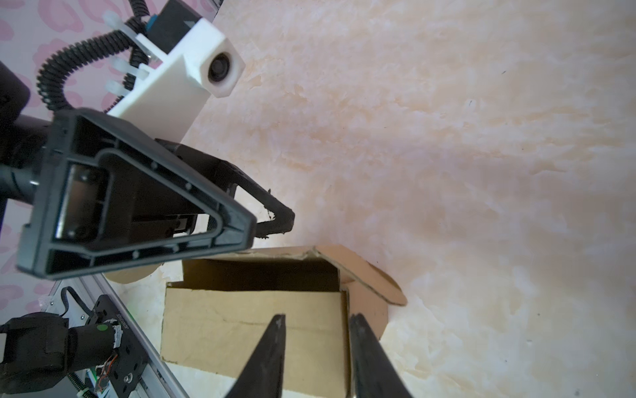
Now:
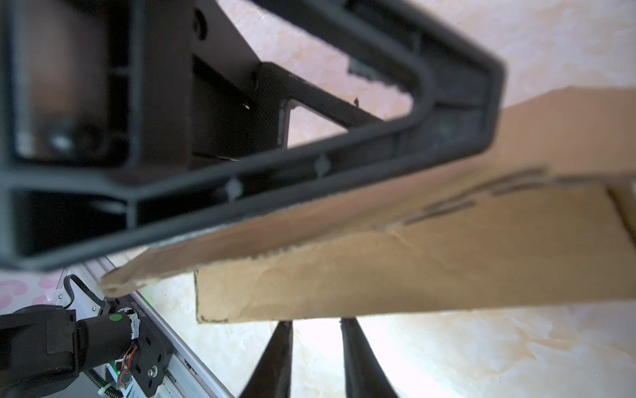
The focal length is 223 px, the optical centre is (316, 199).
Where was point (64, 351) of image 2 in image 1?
[58, 352]
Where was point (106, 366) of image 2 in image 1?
[87, 372]
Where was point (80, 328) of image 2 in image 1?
[71, 334]
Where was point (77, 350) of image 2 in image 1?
[66, 353]
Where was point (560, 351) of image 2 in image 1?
[421, 379]
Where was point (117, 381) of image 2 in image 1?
[95, 385]
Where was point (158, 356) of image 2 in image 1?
[134, 365]
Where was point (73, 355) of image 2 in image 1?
[63, 357]
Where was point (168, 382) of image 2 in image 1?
[140, 388]
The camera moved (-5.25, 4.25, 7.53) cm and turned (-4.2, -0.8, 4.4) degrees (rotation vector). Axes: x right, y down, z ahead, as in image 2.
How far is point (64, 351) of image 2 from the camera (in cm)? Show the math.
In image 1: (58, 352)
Lens distortion: small, but non-square pixels can throw off triangulation
Depth by eye ≈ 27.2 cm
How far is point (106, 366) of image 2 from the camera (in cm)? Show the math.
In image 1: (87, 372)
Lens distortion: small, but non-square pixels can throw off triangulation
Depth by eye ≈ 35.1 cm
